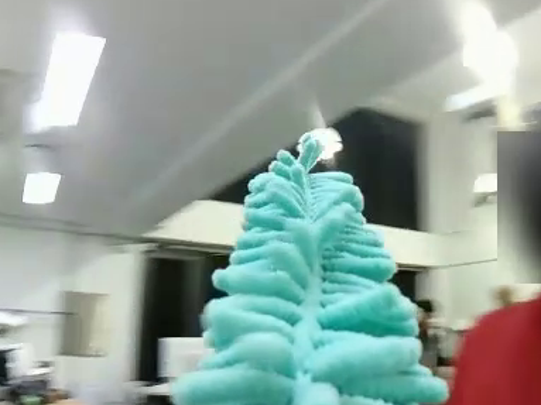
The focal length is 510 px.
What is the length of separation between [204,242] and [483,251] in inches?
144.09

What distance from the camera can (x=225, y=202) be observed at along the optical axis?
6742 millimetres

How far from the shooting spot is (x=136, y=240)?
6217 mm

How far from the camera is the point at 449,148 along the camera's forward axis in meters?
6.813

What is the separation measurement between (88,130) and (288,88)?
132.1cm

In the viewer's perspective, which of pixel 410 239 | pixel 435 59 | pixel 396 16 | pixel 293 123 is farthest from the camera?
pixel 410 239

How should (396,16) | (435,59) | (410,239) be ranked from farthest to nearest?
(410,239) > (435,59) > (396,16)

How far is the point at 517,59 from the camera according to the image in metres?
5.817

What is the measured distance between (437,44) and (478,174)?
4864mm

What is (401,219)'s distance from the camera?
6770mm

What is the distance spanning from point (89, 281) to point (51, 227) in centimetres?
78.6

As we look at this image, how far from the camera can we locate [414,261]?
22.634 feet

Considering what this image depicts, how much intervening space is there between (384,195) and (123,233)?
11.161ft

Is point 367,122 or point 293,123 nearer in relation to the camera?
point 293,123

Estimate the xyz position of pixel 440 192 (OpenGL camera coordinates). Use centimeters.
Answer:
(241.1, 16.1, -696.5)

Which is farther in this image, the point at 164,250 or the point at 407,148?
the point at 407,148

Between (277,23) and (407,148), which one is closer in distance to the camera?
(277,23)

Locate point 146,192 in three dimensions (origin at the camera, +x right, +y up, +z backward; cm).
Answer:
(-102.4, 8.8, -410.0)

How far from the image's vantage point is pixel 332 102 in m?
2.517

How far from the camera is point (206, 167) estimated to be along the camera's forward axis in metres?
3.532

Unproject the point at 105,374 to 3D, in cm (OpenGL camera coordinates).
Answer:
(-200.7, -203.6, -563.4)

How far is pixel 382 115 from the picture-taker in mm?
6899

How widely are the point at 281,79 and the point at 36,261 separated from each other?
4339mm
